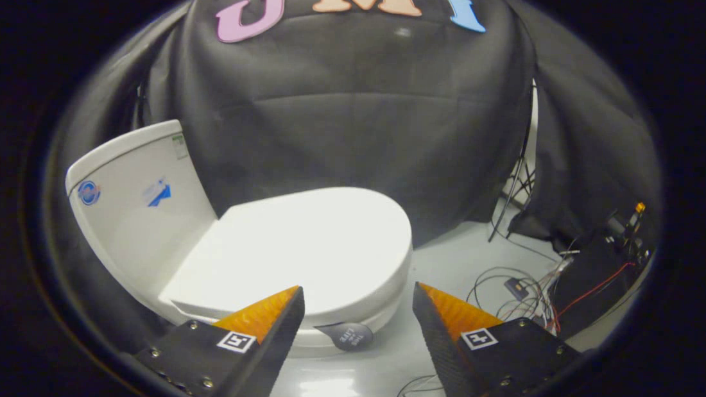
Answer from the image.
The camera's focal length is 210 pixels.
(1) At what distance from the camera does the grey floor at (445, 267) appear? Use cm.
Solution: About 77.5 centimeters.
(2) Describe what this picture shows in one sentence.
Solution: A fisheye view over two gripper fingers with orange pads shows a white toilet with its lid closed, standing in front of black curtains with colourful letters on them and loose cables on the floor to the right.
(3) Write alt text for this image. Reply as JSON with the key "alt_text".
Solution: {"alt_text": "Wide-angle view past two black and orange gripper fingers towards a white toilet with a closed lid, with black fabric hung behind it."}
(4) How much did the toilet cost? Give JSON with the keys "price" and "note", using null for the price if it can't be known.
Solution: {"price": null, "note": "The photo doesn't show what the toilet cost, so I can't tell."}
